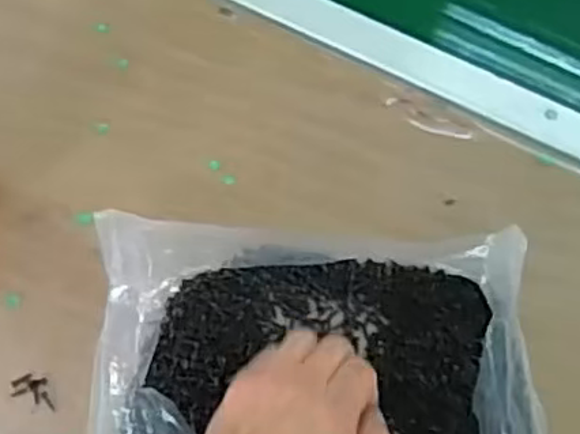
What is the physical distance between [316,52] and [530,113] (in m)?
0.171

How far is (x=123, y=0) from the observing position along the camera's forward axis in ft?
2.307

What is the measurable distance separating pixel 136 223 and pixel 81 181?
7.8cm

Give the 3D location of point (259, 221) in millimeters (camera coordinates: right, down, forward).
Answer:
(-22, 3, 609)

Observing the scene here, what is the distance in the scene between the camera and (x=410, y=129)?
26.05 inches

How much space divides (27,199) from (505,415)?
35.9 centimetres

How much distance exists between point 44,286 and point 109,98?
6.56 inches

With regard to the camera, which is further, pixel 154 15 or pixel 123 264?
pixel 154 15

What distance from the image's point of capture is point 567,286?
0.635 meters

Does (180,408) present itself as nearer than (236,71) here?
Yes

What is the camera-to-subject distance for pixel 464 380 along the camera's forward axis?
1.788ft

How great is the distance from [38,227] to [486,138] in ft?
1.105

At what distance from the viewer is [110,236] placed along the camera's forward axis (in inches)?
22.11

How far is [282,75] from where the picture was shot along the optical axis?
67.7 cm

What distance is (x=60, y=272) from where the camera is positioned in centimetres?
58.0

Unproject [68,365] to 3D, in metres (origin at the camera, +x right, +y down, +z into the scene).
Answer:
(-0.146, 0.098, 0.547)

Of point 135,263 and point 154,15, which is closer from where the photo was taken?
point 135,263

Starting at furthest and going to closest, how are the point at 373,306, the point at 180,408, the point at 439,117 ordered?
the point at 439,117, the point at 373,306, the point at 180,408

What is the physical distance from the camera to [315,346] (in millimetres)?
492

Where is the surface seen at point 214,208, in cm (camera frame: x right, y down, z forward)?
(-5.5, -0.6, 61.5)

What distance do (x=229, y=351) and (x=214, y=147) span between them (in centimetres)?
16.9

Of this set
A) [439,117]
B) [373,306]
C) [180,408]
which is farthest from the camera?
[439,117]

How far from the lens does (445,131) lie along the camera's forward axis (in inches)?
26.00
